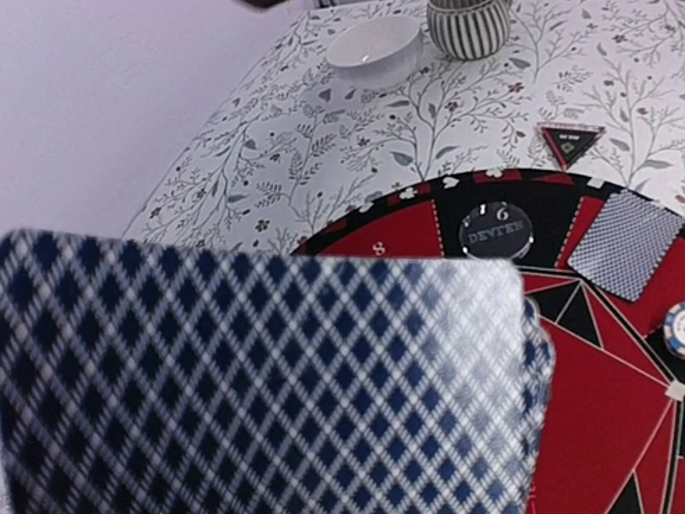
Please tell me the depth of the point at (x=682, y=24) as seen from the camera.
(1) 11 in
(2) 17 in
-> 2
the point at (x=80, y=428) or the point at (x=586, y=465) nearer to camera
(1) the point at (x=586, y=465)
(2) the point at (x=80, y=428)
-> 2
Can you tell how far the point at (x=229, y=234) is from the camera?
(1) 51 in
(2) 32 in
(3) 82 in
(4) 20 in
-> 4
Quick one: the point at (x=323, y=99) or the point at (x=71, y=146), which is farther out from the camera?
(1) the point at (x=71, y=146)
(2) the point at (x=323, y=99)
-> 2
